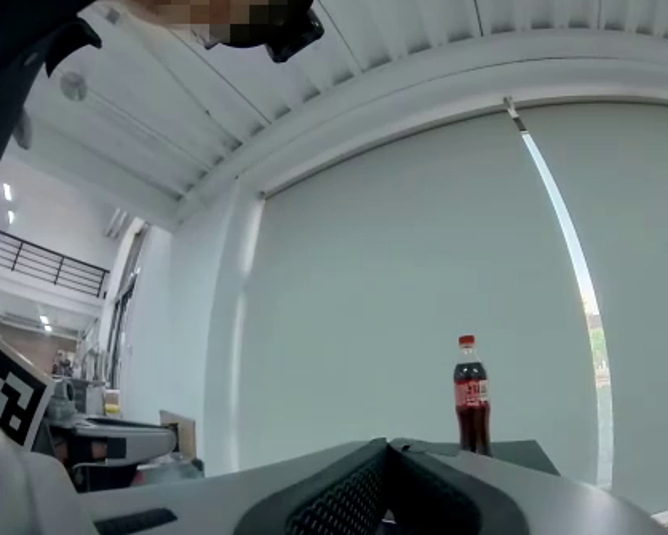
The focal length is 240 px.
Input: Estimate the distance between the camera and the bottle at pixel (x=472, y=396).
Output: 11.9 inches
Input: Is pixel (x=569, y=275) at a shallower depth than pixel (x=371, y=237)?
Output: yes
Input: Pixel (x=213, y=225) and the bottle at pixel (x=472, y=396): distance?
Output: 74.5 inches
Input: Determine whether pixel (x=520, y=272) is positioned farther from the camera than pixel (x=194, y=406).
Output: no
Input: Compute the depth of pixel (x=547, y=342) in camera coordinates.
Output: 21.9 inches
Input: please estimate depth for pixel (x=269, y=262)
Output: 59.6 inches
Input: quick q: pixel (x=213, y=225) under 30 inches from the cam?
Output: no
